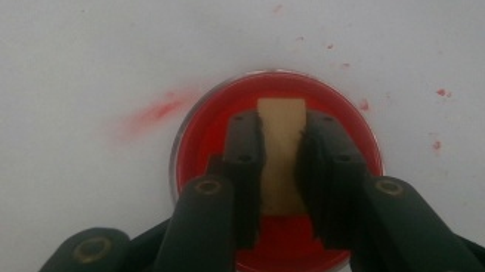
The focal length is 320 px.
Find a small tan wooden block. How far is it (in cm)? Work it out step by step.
Location: (281, 111)
Edge pixels: (281, 99), (281, 215)
Size in pixels = 215 - 99 = 116 px
True size ≈ 3.7 cm
Depth = focal length × true size / size in pixels = 320 × 3.7 / 116 = 10.2 cm
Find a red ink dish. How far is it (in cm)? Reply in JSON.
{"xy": [287, 257], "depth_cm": 11.1}
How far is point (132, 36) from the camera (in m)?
0.141
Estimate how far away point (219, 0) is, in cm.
15.0
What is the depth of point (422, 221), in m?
0.062
